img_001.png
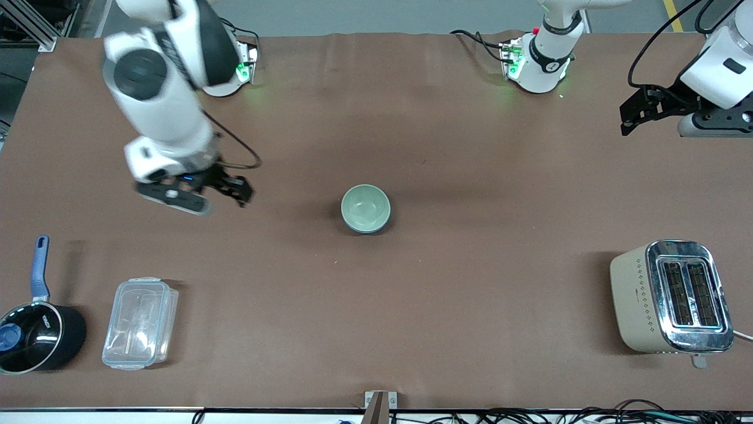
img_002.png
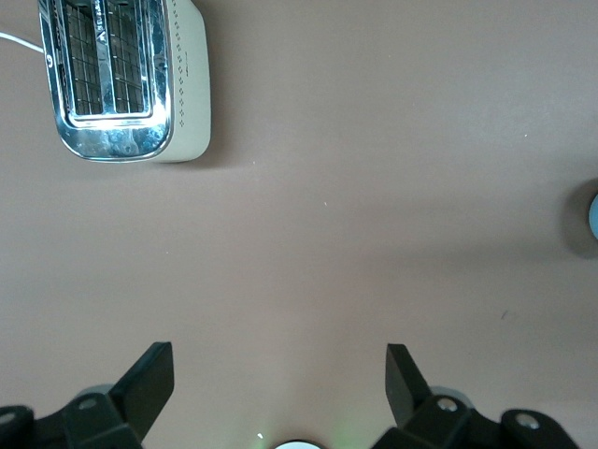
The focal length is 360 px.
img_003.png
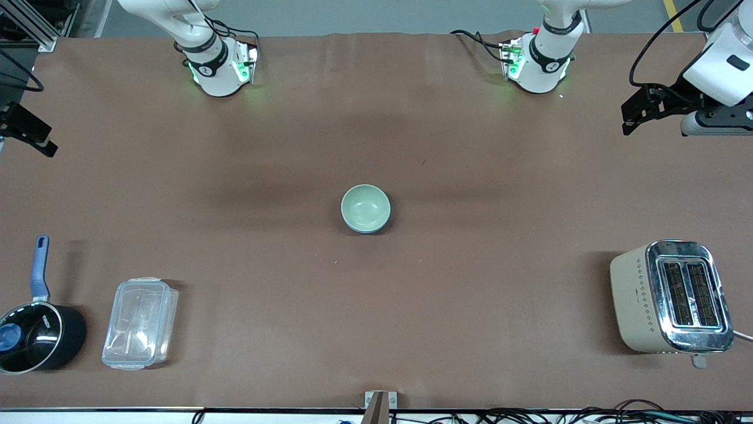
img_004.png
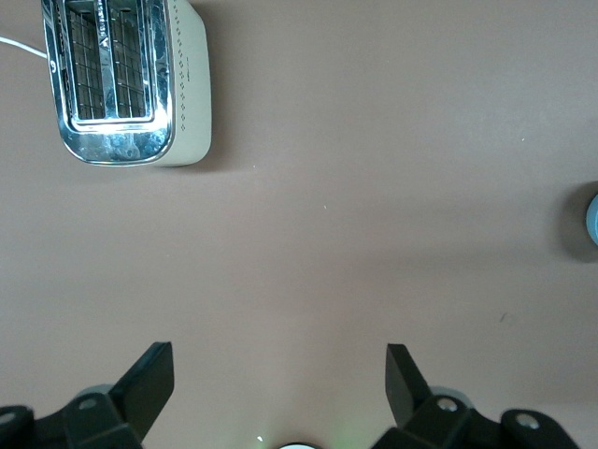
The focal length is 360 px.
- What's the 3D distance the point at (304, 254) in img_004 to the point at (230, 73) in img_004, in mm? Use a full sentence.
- The Euclidean distance from the point at (304, 254) in img_004 to the point at (230, 73) in img_004 measures 330 mm.
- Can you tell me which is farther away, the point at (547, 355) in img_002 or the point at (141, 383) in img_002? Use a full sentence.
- Checking the point at (547, 355) in img_002 against the point at (141, 383) in img_002, the farther from the camera turns out to be the point at (547, 355) in img_002.
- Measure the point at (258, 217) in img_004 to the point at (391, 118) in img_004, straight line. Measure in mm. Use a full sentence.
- The point at (391, 118) in img_004 lies at a distance from the point at (258, 217) in img_004 of about 280 mm.
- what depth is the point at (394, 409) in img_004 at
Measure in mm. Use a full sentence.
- The distance between the lens and the point at (394, 409) in img_004 is 135 mm.
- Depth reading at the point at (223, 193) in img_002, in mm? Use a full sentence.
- Seen from the camera, the point at (223, 193) in img_002 lies at a depth of 628 mm.
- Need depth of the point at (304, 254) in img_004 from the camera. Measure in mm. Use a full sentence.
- The point at (304, 254) in img_004 sits 643 mm from the camera.
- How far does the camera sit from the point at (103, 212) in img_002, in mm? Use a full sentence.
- The point at (103, 212) in img_002 appears at a camera distance of 648 mm.
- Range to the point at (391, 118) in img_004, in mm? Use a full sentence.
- The point at (391, 118) in img_004 sits 593 mm from the camera.
